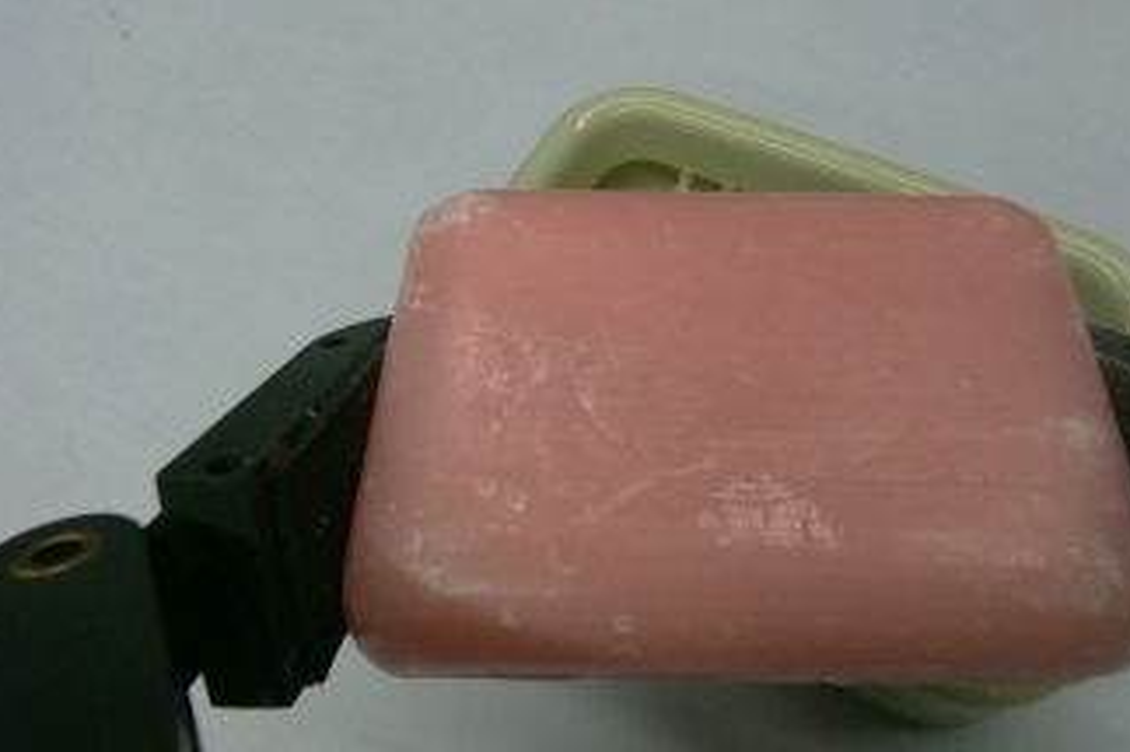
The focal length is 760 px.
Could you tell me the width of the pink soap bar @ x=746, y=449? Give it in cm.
Approximately 4.9cm
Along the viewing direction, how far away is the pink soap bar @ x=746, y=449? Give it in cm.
Approximately 7.0cm
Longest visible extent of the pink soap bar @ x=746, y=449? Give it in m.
Approximately 0.071m
